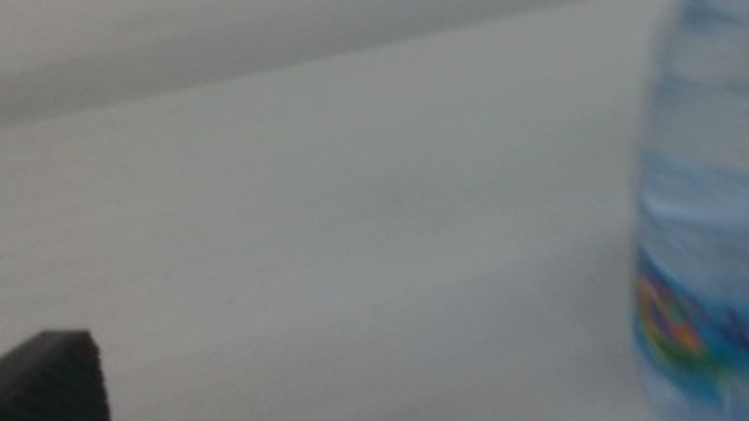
* **the bottle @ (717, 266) side-to-side offset from the fingertips:** 5.6 centimetres to the right.
* **estimated depth of the bottle:** 26.4 centimetres.
